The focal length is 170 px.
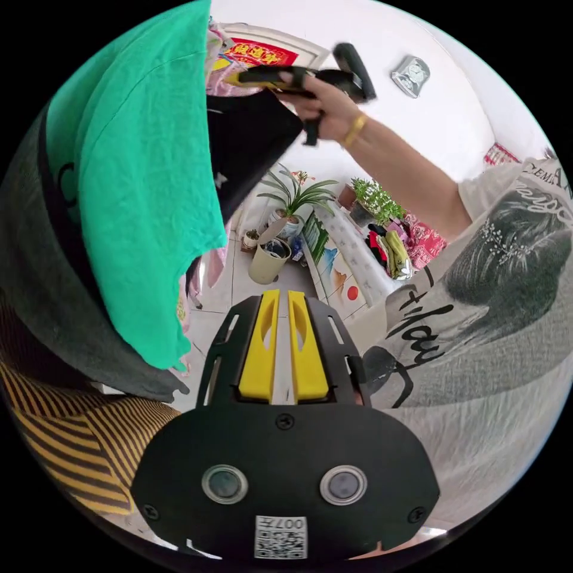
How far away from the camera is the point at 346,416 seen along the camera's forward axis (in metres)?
0.046

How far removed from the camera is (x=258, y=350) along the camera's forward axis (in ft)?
0.251

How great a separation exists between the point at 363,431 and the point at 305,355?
0.042m

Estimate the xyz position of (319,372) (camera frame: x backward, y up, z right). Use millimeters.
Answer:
(-68, -36, 13)

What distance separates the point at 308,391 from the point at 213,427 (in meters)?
0.039

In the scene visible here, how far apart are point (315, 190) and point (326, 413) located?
4.262 feet

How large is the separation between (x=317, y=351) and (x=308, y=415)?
0.110ft

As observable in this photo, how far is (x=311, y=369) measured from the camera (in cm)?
7.0

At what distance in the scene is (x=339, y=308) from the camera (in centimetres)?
104.7

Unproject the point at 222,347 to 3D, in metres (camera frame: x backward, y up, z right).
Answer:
(-0.075, -0.028, -0.032)

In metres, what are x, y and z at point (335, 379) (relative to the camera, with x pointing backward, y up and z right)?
(-0.064, -0.038, 0.020)

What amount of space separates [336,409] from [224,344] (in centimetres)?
5.8

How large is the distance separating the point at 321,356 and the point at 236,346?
41 mm

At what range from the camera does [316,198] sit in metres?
1.120

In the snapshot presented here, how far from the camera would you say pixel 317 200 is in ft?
3.671

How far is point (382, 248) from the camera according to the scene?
0.934m

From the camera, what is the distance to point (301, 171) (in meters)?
1.055

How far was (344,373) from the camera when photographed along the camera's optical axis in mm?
66
